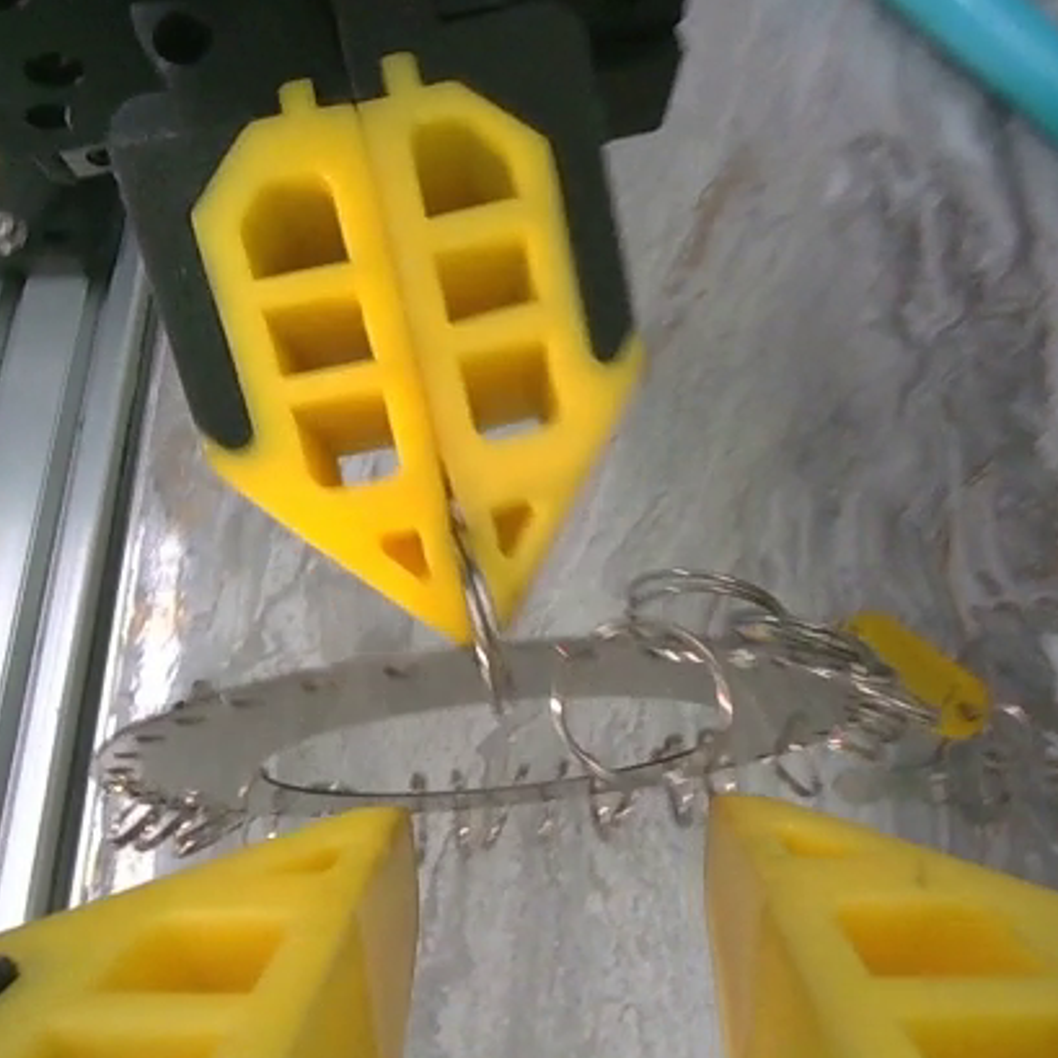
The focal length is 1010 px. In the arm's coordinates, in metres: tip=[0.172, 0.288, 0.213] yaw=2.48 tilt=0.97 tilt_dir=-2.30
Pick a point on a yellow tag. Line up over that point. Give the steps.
Yellow tag: at (929, 673)
Where the gripper would land: (494, 982)
Error right in the picture ≈ 0.130 m
Error up in the picture ≈ 0.081 m
Picture right, in the arm's axes = (cos(yaw), sin(yaw)) = (cos(2.48), sin(2.48)) = (-0.789, 0.614)
Picture up, in the arm's axes = (-sin(yaw), cos(yaw)) = (-0.614, -0.789)
Move = error right × picture right + error up × picture up = 0.130 × (-0.789, 0.614) + 0.081 × (-0.614, -0.789) = (-0.152, 0.016) m
Goal = tip + move = (0.172, 0.288) + (-0.152, 0.016) = (0.020, 0.304) m
Length of the move = √((-0.152)² + 0.016²) = 0.153 m
Already lined up (within 0.02 m)? 0.153 ≥ 0.02, so no
